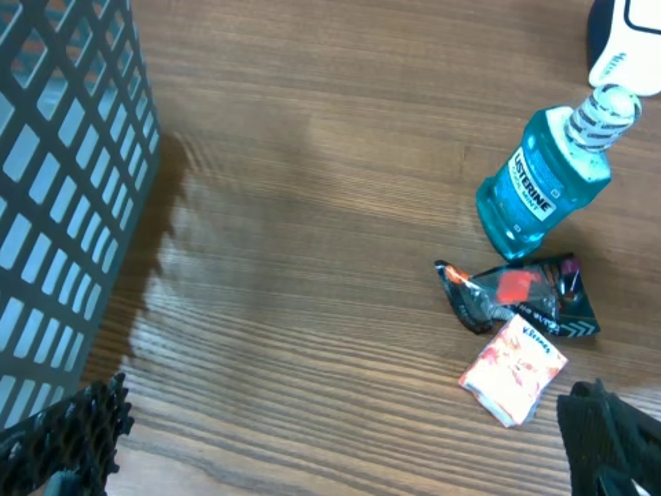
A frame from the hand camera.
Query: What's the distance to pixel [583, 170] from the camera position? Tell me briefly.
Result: I'd say 29.6 centimetres.
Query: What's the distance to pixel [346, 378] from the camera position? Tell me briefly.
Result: I'd say 36.4 centimetres.
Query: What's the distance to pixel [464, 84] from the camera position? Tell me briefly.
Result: I'd say 49.5 centimetres.
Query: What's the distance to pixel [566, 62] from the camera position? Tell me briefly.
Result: I'd say 51.8 centimetres.
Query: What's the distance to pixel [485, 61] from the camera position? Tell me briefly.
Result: I'd say 51.1 centimetres.
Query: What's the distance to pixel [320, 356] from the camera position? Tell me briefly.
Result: I'd say 37.0 centimetres.
